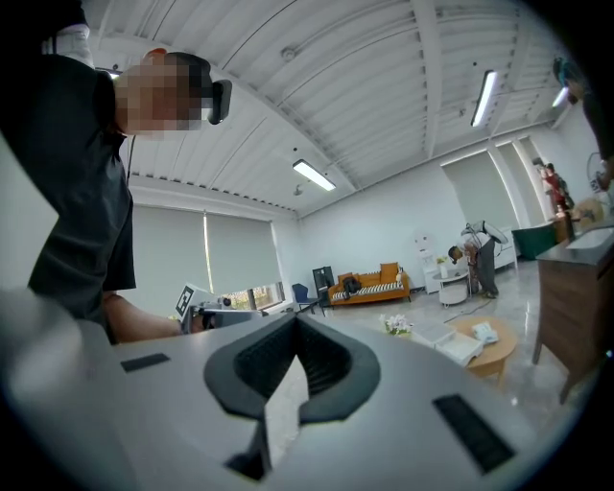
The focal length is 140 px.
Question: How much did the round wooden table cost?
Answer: Can't tell from the photo.

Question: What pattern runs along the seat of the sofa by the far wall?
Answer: It has black and white stripes.

Question: Work out how far the orange sofa located at x=370, y=284 is from the camera's viewpoint. Give it in m.
Answer: 3.14

Question: In this picture, how far from the camera is the spot at x=193, y=267 in m?
Answer: 2.22

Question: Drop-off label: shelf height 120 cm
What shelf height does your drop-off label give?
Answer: 120 cm

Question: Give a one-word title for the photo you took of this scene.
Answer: Workspace

